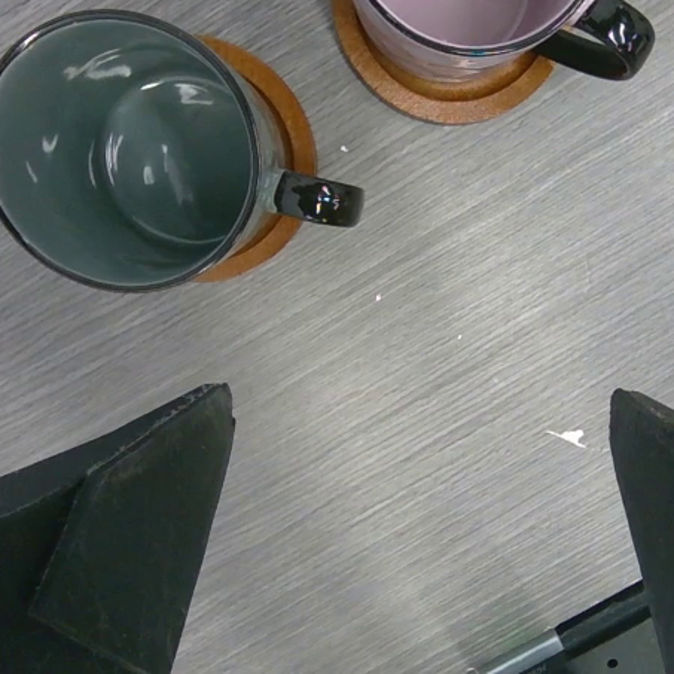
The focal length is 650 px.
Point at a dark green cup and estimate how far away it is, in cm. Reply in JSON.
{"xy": [134, 174], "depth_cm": 28.5}
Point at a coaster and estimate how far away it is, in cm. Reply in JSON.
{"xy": [467, 101], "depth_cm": 29.2}
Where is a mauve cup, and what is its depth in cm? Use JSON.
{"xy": [454, 12], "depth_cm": 28.4}
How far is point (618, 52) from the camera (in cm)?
22.5
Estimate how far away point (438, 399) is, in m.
0.33
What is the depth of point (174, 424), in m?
0.12
